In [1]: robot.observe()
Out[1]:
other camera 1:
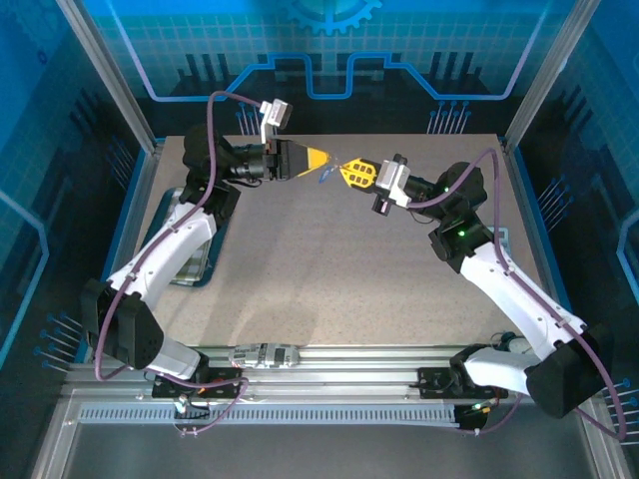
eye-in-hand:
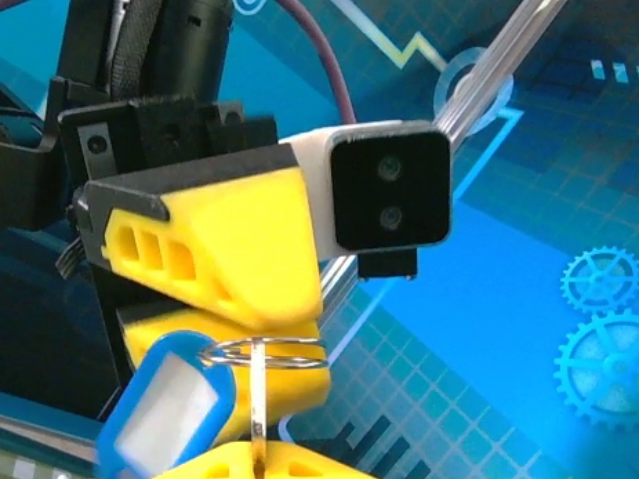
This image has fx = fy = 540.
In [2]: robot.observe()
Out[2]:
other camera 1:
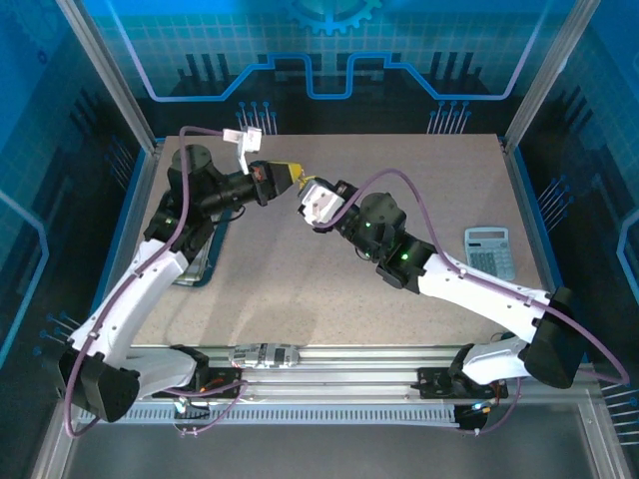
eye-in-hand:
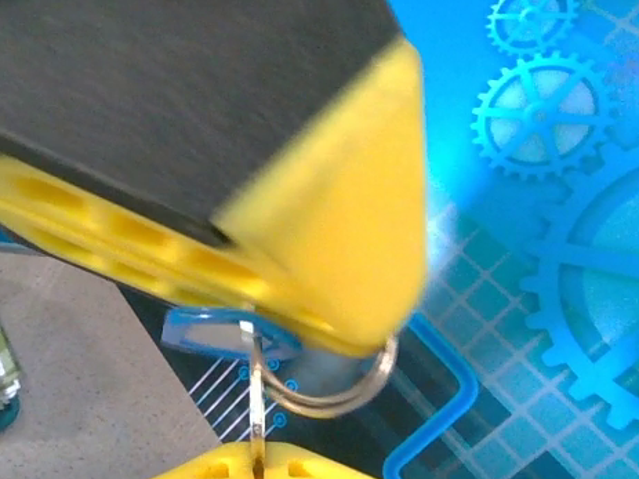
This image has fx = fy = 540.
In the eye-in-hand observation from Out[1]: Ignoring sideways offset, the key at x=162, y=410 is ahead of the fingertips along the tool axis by 3.5 cm.
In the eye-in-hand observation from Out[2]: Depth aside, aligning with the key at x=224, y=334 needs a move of 0.6 cm left and 2.3 cm up.
